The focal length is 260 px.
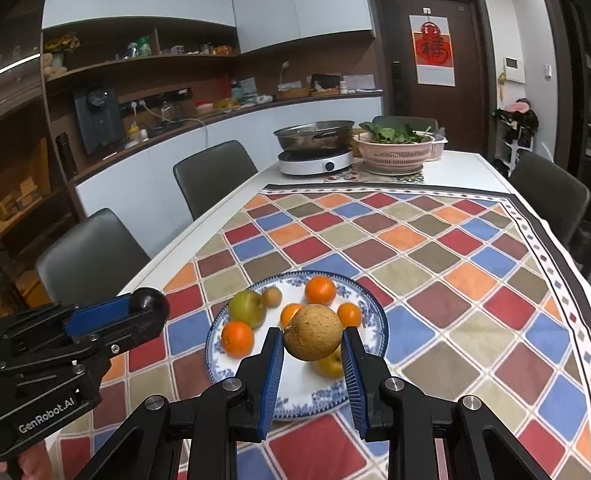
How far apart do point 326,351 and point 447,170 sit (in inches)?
32.37

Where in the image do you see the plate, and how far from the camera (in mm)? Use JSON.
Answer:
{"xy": [215, 332], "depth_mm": 309}

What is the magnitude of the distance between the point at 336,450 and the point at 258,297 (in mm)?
197

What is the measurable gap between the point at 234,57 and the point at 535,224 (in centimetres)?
220.4

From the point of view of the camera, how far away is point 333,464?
16.2 centimetres

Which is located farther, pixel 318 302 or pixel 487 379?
pixel 318 302

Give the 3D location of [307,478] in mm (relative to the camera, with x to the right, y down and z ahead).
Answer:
(7, 199, 154)

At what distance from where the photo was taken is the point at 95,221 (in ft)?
2.307

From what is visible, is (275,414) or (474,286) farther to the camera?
(474,286)

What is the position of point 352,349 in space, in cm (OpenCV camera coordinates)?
(2.3, 4.4, 9.8)

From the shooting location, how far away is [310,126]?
0.890 meters

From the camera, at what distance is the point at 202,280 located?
0.433m

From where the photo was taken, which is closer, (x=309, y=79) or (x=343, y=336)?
(x=343, y=336)

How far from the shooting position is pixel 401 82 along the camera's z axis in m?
1.809

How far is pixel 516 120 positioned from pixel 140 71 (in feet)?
8.299

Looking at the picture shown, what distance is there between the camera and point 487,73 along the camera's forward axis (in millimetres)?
1372

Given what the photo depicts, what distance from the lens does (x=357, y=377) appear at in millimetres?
82

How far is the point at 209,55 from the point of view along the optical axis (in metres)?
1.487

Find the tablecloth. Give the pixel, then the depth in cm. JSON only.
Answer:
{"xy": [458, 269], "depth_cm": 34.0}
